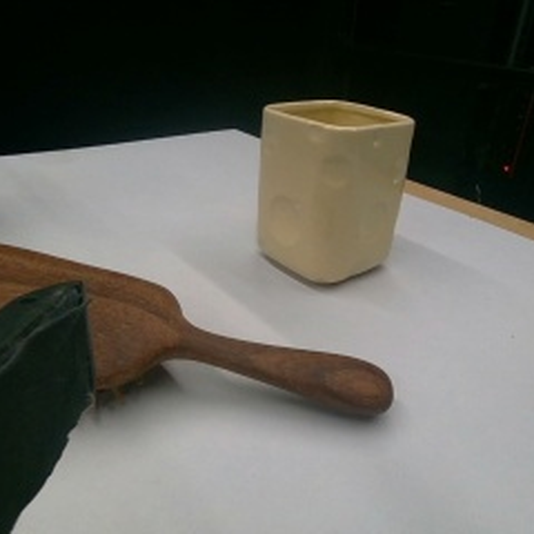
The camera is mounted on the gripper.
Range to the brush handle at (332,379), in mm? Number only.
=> 219
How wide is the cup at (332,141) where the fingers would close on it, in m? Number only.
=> 0.098
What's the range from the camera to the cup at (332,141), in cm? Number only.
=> 28.3
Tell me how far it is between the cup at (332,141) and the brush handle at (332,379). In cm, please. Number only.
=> 14.0
